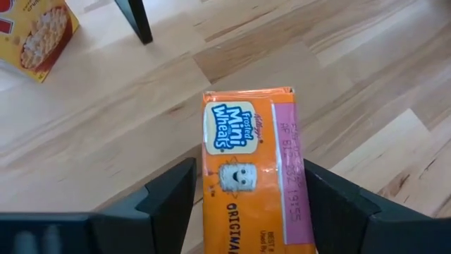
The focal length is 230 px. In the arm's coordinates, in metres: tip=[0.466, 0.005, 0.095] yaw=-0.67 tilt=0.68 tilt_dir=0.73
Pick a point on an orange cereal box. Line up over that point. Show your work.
Orange cereal box: at (257, 222)
Where the gripper would land: (248, 168)
Error right in the picture ~ -0.001 m
Error up in the picture ~ -0.023 m
Picture right, in the arm's axes = (cos(yaw), sin(yaw)) = (cos(-0.67), sin(-0.67)) = (0.784, -0.621)
Picture up, in the arm's axes = (-sin(yaw), cos(yaw)) = (0.621, 0.784)
Move = error right * picture right + error up * picture up = -0.001 * (0.784, -0.621) + (-0.023) * (0.621, 0.784) = (-0.015, -0.017) m
Goal = tip + move = (0.466, 0.005) + (-0.015, -0.017) = (0.451, -0.012) m
Distance to move = sqrt((-0.015)**2 + (-0.017)**2) = 0.023 m
Lined up to begin with (within 0.02 m)? 0.023 >= 0.02, so no
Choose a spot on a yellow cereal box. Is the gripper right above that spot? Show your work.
Yellow cereal box: at (38, 21)
Where the gripper would land: (248, 168)
Error right in the picture ~ -0.157 m
Error up in the picture ~ 0.123 m
Picture right, in the arm's axes = (cos(yaw), sin(yaw)) = (cos(-0.67), sin(-0.67)) = (0.784, -0.621)
Picture up, in the arm's axes = (-sin(yaw), cos(yaw)) = (0.621, 0.784)
Move = error right * picture right + error up * picture up = -0.157 * (0.784, -0.621) + 0.123 * (0.621, 0.784) = (-0.047, 0.194) m
Goal = tip + move = (0.466, 0.005) + (-0.047, 0.194) = (0.419, 0.199) m
Distance to move = sqrt((-0.047)**2 + 0.194**2) = 0.200 m
Lined up (within 0.02 m)? 0.200 >= 0.02, so no
